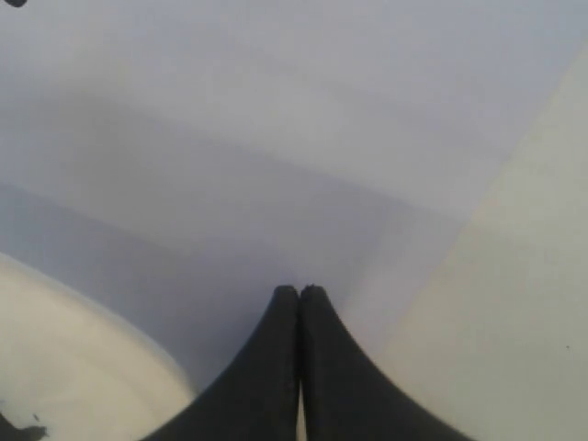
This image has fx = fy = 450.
Question: Which has more distance from the camera: the surface at x=297, y=342 or the surface at x=386, y=80?
A) the surface at x=386, y=80
B) the surface at x=297, y=342
Answer: A) the surface at x=386, y=80

Question: What depth does the camera see the surface at x=400, y=59 at?
A) 0.076m
B) 0.152m
Answer: B) 0.152m

Question: Checking: how far is the surface at x=42, y=214 from my camera right now?
A) 0.126m
B) 0.246m
Answer: A) 0.126m

